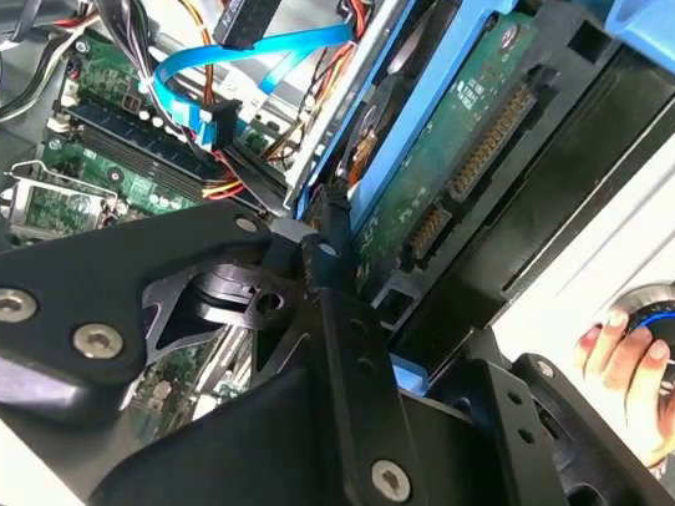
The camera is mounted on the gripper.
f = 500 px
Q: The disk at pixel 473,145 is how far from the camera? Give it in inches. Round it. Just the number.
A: 4
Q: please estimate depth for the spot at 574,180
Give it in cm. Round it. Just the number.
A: 10
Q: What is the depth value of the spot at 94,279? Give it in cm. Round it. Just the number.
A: 8
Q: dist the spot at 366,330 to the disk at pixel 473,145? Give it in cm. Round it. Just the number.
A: 4
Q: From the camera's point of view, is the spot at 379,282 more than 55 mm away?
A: yes
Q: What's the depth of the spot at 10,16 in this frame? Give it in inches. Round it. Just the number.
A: 9
